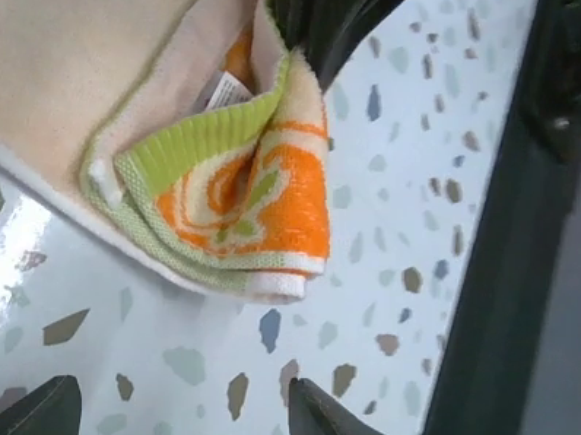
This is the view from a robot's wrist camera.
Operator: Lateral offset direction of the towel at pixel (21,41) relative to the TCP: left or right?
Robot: left
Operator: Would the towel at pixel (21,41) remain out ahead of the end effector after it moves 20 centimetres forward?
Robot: No.
